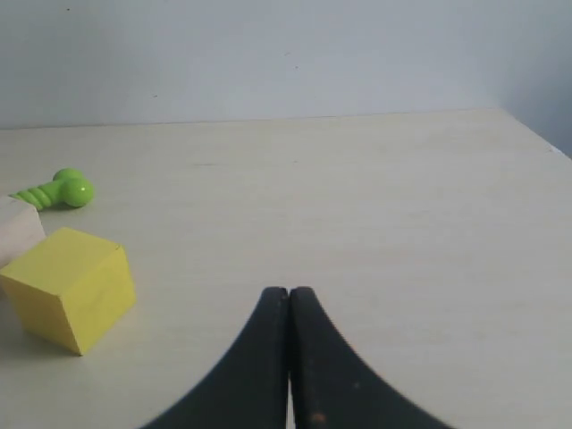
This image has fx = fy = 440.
How far from the spot at pixel 229,331 is the spot at pixel 535,19, in mm? No need to be exact.
about 621 millimeters
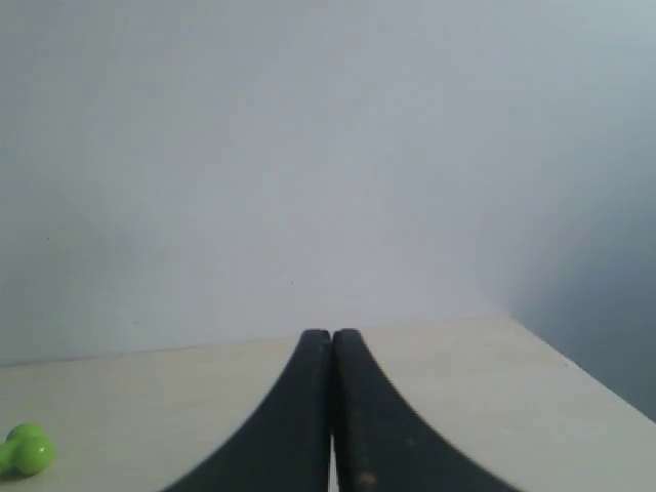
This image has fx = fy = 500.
How far from the spot at pixel 511,398 is the spot at pixel 463,465, in mm? No need to be exact.
about 565 millimeters
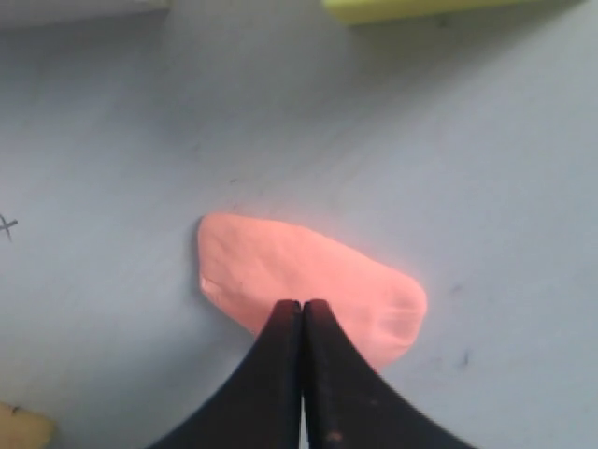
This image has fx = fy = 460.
How far from the spot at pixel 512,338 is the spot at pixel 146,340, in mm? No need to be exact.
about 122 millimeters
